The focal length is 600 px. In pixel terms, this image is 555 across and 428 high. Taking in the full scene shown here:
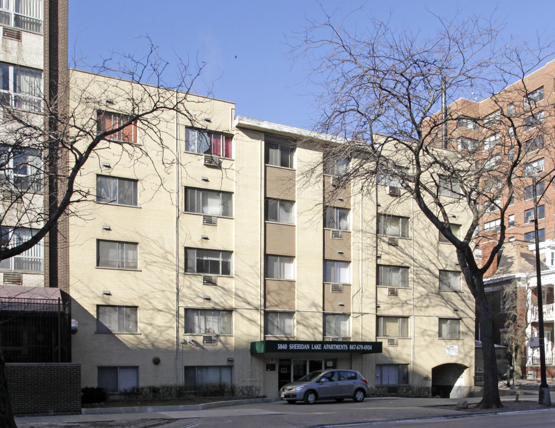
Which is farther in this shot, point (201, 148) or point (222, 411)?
point (201, 148)

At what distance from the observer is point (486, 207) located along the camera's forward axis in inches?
811

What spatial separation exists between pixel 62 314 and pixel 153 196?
7.50 meters

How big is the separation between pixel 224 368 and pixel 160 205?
8.40m

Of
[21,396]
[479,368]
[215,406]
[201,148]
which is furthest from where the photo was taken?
[479,368]

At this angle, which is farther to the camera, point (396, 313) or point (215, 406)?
point (396, 313)

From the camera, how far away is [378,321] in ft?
112

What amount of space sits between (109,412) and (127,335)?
6116mm

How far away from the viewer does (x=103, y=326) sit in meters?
26.5

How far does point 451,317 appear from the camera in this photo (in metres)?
37.2

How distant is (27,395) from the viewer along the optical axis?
19.1m

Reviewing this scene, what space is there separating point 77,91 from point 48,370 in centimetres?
1313

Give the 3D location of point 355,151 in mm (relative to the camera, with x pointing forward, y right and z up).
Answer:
(19547, 2517, 2008)

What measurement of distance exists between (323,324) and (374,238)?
19.4 feet

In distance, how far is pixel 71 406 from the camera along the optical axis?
65.2 feet

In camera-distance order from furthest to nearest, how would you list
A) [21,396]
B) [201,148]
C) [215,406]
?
[201,148], [215,406], [21,396]

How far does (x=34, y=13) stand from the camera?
27.0m

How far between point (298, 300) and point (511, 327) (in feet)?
75.6

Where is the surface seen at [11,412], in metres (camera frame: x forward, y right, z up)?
(12.34, -5.44, -4.05)

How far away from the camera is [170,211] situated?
2842 cm

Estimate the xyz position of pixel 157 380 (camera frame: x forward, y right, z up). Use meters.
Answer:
(27.03, -5.39, -7.45)

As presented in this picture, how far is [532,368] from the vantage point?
4738cm

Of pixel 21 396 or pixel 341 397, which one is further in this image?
pixel 341 397
